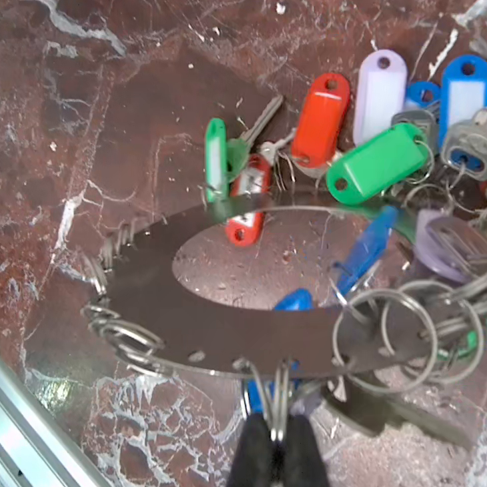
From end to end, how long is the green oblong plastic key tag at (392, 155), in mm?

48

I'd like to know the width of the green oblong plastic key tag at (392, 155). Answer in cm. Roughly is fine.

2

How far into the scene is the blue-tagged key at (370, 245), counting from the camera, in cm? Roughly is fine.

20

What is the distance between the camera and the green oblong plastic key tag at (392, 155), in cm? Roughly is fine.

20

